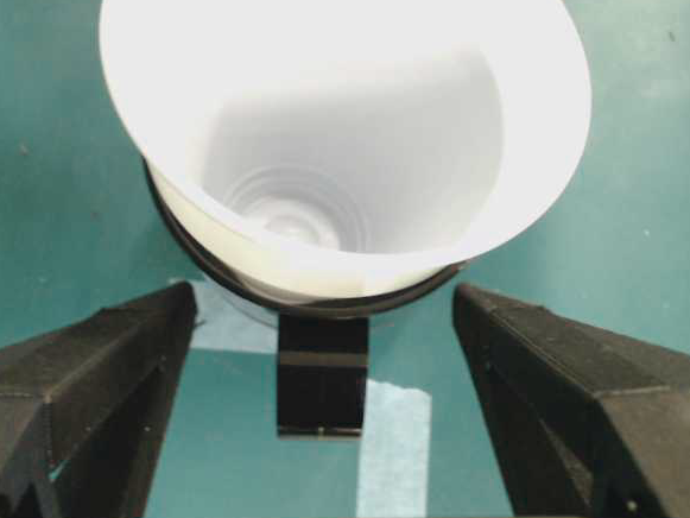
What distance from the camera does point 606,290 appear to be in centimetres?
20.7

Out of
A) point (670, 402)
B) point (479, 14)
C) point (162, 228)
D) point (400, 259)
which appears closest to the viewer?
point (670, 402)

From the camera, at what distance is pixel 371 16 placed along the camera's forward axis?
151 mm

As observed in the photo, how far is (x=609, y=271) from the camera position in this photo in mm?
208

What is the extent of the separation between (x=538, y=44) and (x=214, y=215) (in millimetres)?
67

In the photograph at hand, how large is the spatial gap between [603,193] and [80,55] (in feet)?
0.502

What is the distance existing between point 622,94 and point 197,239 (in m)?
0.142

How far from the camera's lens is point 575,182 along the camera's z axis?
212 millimetres

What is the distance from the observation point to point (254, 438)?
196 mm

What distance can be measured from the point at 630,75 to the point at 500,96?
95mm

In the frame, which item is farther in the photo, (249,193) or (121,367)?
(249,193)

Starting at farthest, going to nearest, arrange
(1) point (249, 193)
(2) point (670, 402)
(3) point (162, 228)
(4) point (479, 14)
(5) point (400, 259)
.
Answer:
(3) point (162, 228) > (1) point (249, 193) > (4) point (479, 14) > (5) point (400, 259) > (2) point (670, 402)

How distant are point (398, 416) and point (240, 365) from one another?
44mm

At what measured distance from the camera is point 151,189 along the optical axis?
0.142 metres

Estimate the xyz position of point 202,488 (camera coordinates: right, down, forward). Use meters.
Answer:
(-0.037, 0.059, 0.194)

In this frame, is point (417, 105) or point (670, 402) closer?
point (670, 402)

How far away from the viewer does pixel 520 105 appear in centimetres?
13.9

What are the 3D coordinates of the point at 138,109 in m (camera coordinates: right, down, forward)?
(-0.031, -0.023, 0.115)

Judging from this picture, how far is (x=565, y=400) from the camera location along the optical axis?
0.095 metres

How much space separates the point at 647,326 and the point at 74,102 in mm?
170

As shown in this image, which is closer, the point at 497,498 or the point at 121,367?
the point at 121,367

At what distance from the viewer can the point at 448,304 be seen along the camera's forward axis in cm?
20.4

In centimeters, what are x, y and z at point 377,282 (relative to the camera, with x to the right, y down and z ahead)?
(0.5, 0.4, 12.3)
